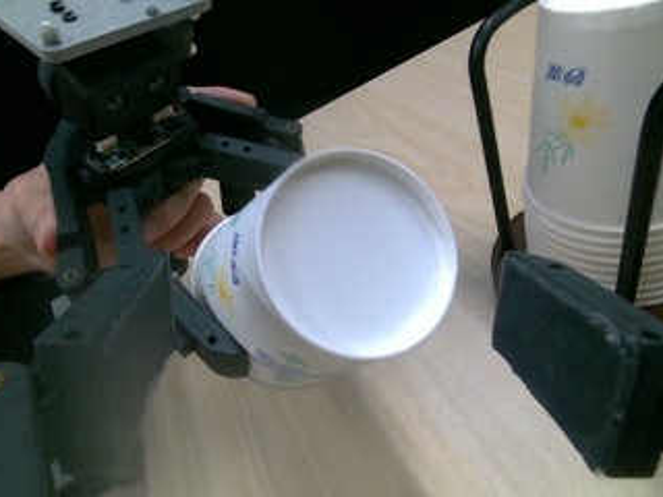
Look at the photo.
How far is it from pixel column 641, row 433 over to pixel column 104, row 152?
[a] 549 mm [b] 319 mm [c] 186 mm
c
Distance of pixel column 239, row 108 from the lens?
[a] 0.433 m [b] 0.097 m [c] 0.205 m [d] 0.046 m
c
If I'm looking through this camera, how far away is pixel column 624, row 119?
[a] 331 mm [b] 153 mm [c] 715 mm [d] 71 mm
b
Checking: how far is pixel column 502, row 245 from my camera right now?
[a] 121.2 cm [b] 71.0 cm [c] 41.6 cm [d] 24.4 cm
d
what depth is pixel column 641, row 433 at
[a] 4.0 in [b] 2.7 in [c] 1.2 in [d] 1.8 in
b
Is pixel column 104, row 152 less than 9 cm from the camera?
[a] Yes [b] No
b
